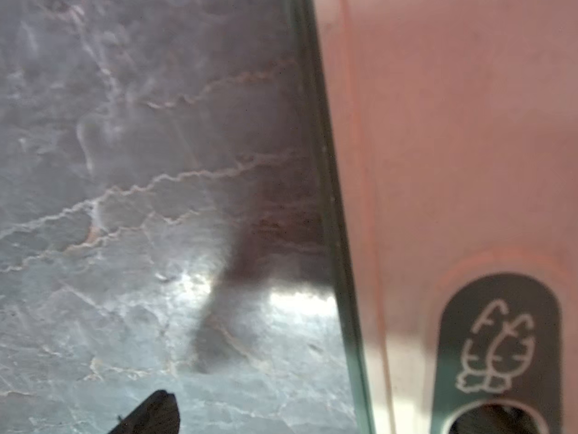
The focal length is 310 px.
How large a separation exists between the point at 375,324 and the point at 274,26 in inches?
2.70

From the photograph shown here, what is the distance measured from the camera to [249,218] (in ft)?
0.27

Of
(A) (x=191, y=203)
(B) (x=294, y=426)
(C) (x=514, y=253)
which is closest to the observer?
(C) (x=514, y=253)

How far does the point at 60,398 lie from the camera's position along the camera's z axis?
127 millimetres

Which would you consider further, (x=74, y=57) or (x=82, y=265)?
(x=82, y=265)

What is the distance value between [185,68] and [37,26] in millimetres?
37

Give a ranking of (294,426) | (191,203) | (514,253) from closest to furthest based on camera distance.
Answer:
1. (514,253)
2. (191,203)
3. (294,426)

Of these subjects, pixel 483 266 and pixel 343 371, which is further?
pixel 343 371

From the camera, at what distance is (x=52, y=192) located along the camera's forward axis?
0.09 metres

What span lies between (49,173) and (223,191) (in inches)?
1.99

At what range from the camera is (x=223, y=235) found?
0.09 meters

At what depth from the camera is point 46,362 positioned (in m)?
0.12

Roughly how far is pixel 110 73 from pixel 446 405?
0.385ft

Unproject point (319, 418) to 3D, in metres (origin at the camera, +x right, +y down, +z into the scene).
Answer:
(0.011, 0.065, 0.103)

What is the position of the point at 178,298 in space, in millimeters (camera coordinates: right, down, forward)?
(-34, 24, 98)

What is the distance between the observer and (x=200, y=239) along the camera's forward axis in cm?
8.9

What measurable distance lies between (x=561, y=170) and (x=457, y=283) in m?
0.03

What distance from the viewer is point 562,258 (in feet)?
0.20

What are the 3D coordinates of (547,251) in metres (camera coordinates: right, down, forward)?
(0.056, 0.007, 0.063)

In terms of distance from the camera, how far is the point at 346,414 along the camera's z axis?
0.330 feet

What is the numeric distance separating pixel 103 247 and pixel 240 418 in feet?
0.24

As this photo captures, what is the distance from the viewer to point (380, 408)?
89 mm

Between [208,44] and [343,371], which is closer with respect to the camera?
[208,44]
